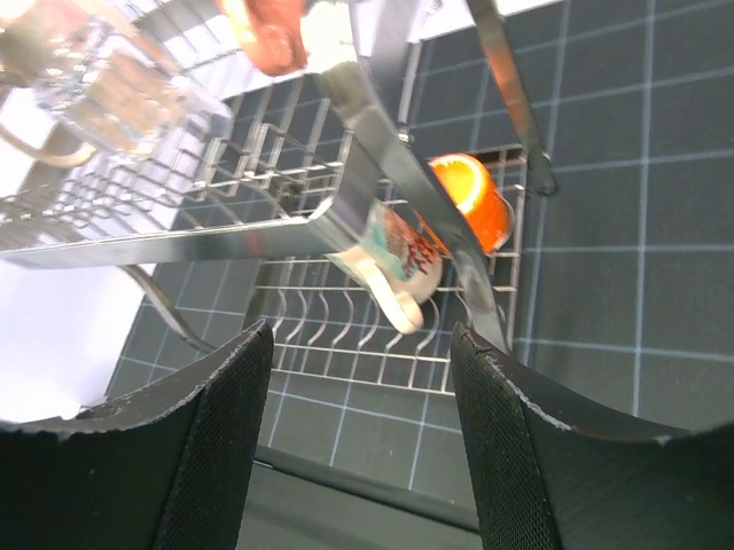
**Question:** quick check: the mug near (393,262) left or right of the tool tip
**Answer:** In this image, the mug near (393,262) sits on the gripper's right.

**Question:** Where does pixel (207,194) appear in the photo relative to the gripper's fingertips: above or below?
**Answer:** Pixel (207,194) appears above the gripper's fingertips in the photo.

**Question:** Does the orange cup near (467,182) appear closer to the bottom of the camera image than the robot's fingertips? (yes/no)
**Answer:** No.

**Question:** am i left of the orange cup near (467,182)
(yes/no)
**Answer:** Yes.

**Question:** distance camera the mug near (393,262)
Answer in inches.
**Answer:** The range from the camera to the mug near (393,262) is 17.8 inches.

